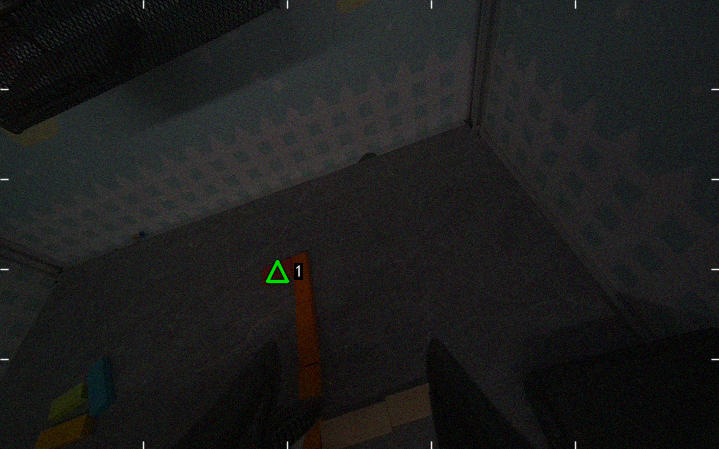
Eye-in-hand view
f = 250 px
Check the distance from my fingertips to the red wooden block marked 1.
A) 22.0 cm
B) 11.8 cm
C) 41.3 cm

C

